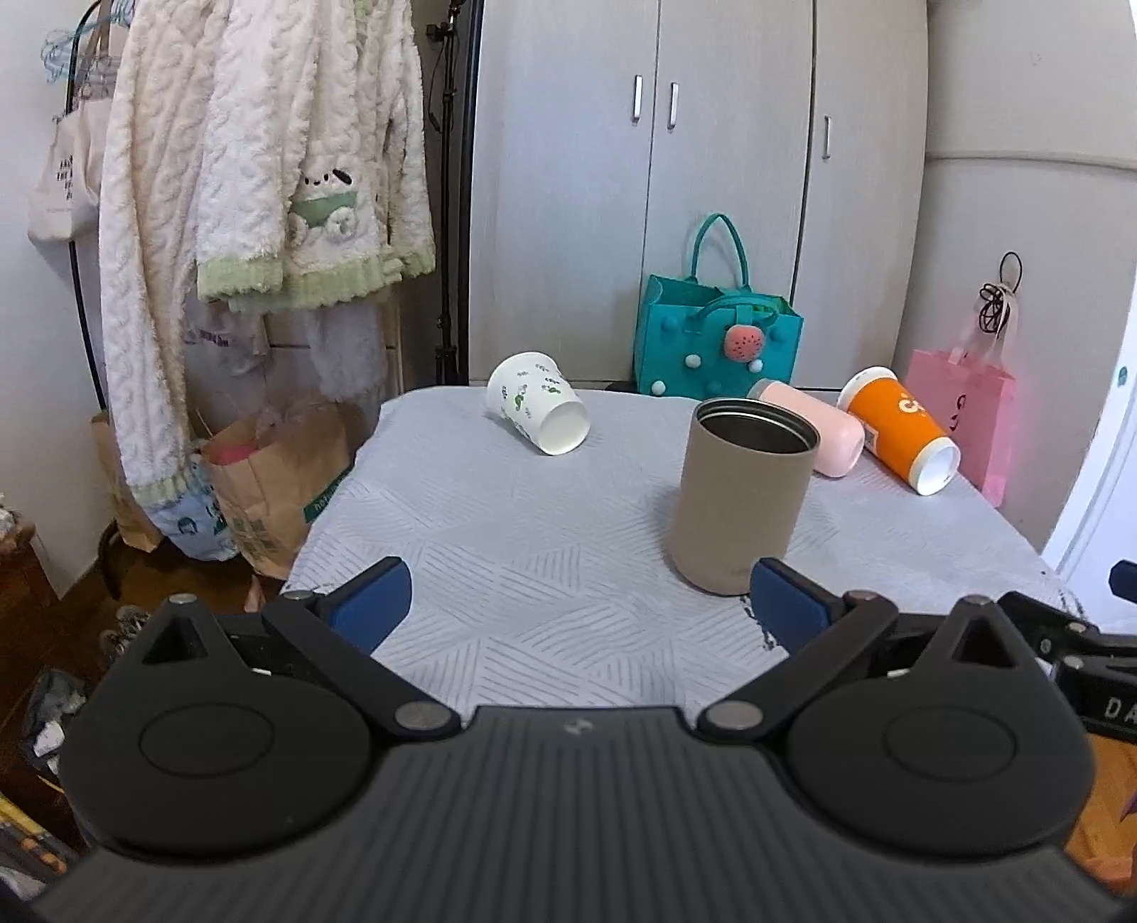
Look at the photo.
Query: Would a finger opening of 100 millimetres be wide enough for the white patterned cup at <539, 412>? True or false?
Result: true
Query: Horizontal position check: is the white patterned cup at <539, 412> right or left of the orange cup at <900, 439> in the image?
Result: left
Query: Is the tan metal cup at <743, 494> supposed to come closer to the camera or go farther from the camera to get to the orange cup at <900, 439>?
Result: farther
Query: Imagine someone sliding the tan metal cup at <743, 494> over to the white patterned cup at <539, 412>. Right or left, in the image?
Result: left
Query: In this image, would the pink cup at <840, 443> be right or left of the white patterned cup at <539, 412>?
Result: right
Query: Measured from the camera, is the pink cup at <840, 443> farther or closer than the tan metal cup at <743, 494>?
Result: farther
